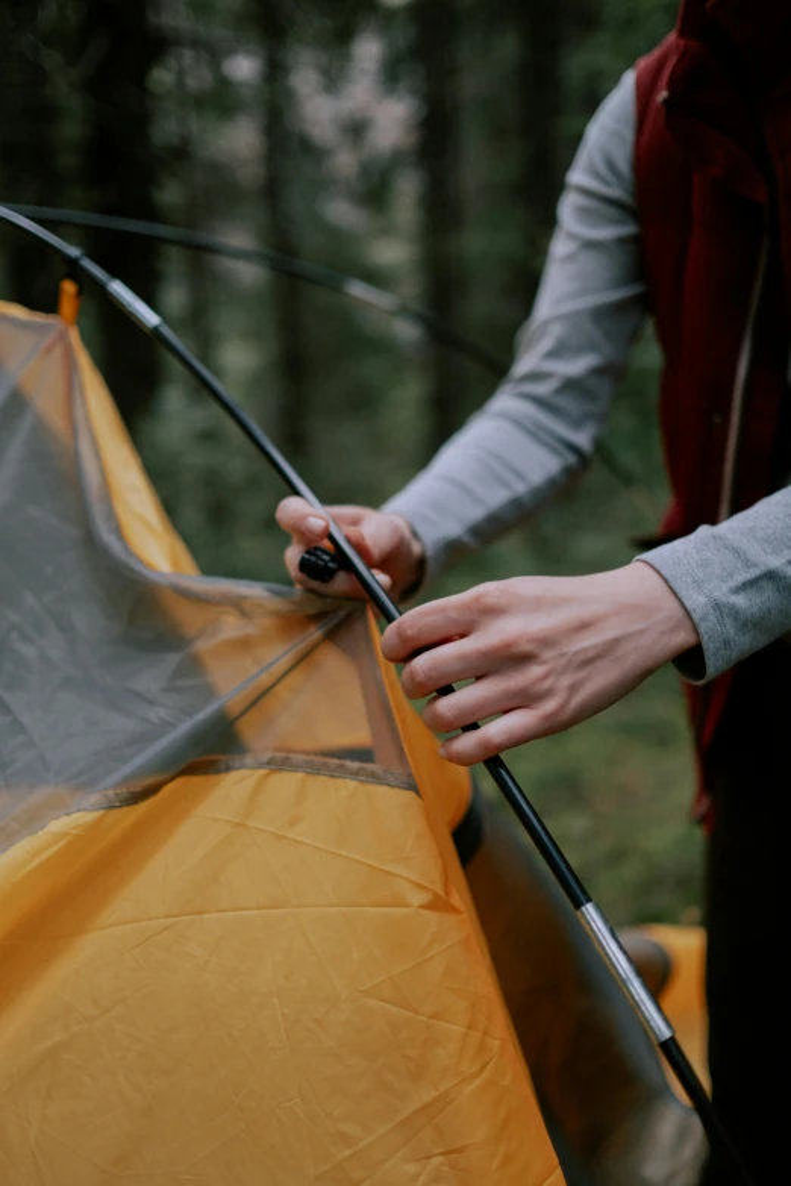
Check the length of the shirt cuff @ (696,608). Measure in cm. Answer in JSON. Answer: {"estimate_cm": 8.4}
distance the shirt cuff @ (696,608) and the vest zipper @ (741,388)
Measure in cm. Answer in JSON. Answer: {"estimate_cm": 26.9}
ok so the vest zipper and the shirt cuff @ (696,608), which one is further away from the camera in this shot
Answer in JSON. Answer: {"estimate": "vest zipper"}
